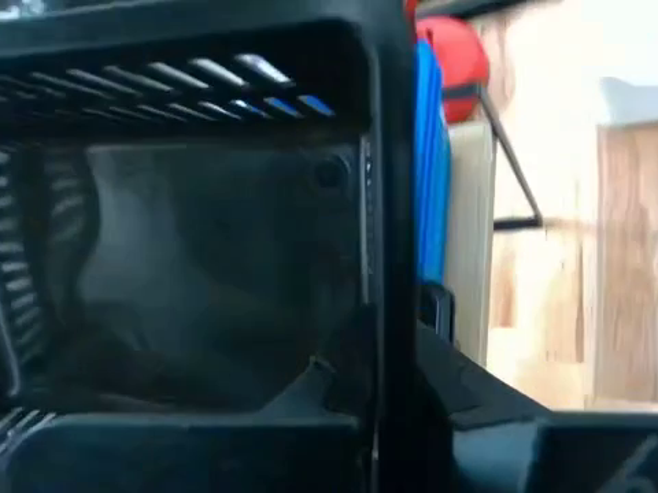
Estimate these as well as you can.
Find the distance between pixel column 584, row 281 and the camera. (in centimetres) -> approximately 32.1 centimetres
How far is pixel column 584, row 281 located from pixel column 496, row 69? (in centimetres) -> approximately 22.7 centimetres
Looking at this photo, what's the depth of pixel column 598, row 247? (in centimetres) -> approximately 32.4 centimetres
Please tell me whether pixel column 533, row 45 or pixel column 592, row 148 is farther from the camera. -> pixel column 533, row 45
